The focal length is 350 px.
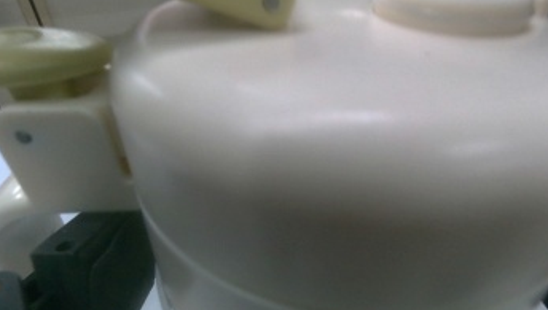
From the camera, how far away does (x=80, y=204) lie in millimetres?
66

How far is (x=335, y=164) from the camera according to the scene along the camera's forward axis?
0.04 meters

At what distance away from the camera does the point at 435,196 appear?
4.1cm

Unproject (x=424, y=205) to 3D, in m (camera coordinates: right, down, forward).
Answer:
(0.019, 0.006, 0.041)

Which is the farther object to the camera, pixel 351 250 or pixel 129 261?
pixel 129 261

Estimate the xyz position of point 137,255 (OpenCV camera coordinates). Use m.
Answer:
(-0.028, 0.021, 0.072)

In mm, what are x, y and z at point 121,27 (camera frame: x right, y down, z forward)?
(-539, -454, 1268)

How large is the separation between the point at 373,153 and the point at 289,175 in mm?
11

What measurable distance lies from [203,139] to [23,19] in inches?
52.60

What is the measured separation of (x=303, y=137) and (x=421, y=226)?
19mm

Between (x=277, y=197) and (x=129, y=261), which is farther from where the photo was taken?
(x=129, y=261)

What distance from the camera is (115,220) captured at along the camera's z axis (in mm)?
66

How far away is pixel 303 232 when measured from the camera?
0.144ft

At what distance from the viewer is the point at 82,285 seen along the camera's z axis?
60 millimetres

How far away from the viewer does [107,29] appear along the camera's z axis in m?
1.24

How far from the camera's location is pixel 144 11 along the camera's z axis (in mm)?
1289

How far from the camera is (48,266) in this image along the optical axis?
0.191ft

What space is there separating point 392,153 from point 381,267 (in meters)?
0.02

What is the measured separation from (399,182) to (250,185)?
0.02m

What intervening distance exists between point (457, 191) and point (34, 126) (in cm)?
6.4
